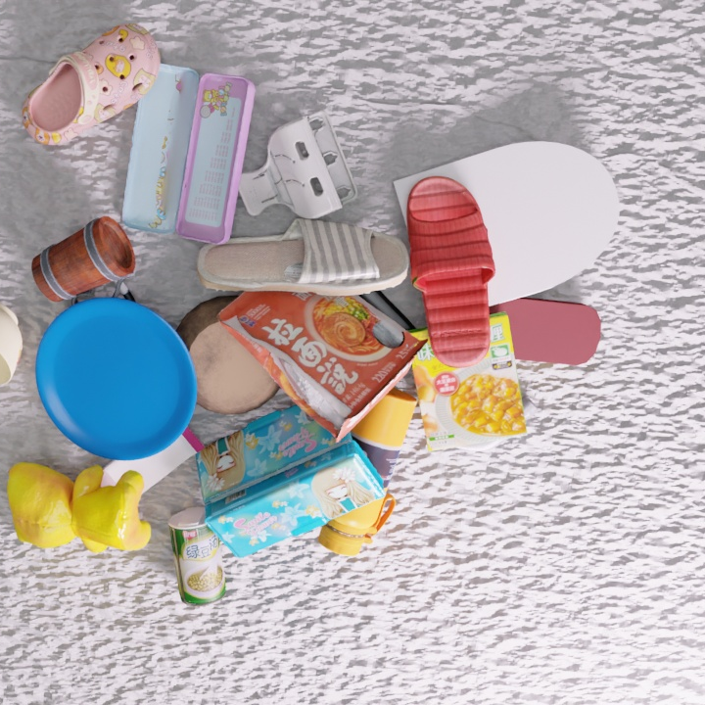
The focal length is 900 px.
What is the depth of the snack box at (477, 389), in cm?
119.0
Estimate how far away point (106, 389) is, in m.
1.173
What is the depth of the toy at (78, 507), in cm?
120.8
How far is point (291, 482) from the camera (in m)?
1.137
